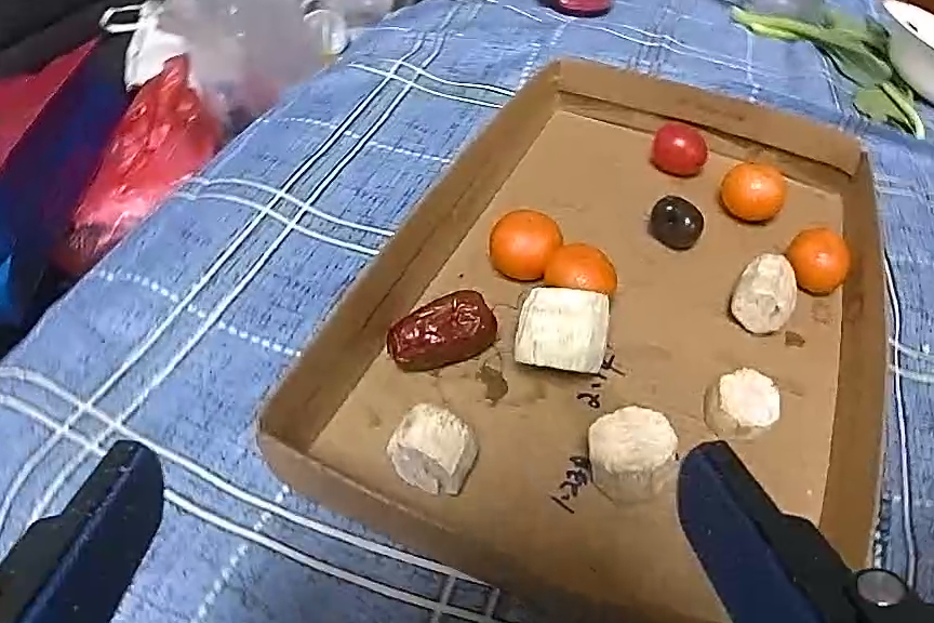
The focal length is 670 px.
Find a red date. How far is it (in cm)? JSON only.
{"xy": [452, 328], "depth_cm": 25.8}
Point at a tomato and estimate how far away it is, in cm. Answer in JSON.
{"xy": [680, 151], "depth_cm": 34.9}
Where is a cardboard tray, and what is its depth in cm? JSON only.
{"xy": [619, 571], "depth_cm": 20.1}
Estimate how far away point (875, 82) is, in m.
0.454
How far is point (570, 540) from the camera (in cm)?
21.1
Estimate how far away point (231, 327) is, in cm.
28.9
